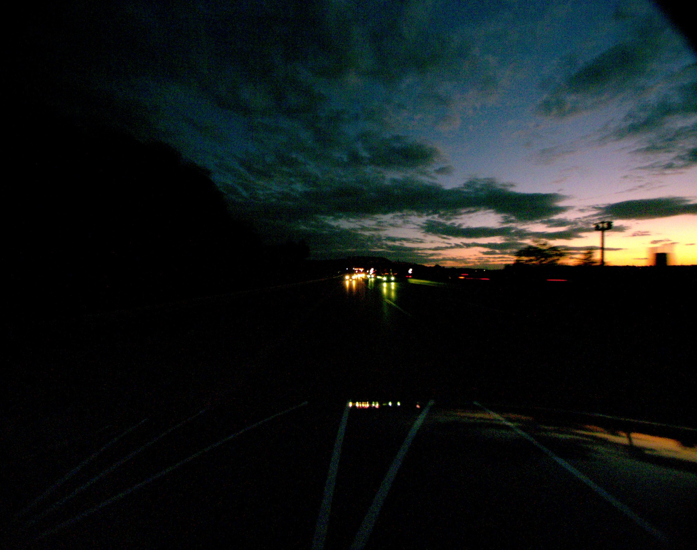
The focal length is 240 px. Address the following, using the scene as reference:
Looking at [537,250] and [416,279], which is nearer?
[416,279]

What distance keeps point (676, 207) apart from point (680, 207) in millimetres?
46

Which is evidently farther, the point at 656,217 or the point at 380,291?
the point at 380,291

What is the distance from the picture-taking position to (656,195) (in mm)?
4812

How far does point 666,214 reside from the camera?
4.69 metres

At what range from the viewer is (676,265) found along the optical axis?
458 cm

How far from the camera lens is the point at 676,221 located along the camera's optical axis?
4539 mm

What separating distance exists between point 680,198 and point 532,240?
1902 inches

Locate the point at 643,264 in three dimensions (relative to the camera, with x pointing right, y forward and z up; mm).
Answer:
(6109, 5085, 266)

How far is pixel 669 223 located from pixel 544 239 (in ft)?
156

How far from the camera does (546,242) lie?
42.2 meters

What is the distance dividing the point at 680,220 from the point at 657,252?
2.13 ft

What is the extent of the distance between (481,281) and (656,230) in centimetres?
1787

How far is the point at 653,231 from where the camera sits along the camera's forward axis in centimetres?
491

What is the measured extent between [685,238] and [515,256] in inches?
2072

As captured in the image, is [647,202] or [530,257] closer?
[647,202]

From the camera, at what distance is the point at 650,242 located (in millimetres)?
4954

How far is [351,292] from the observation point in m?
22.1

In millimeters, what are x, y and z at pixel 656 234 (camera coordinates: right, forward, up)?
(6079, 4850, 866)

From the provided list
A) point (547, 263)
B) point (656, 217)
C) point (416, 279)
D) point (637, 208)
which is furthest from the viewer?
point (547, 263)

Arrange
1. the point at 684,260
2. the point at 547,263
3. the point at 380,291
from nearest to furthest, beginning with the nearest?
the point at 684,260 < the point at 380,291 < the point at 547,263

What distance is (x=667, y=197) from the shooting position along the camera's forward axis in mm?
4686

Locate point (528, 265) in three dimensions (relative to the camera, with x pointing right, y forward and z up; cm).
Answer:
(3360, 4602, 223)
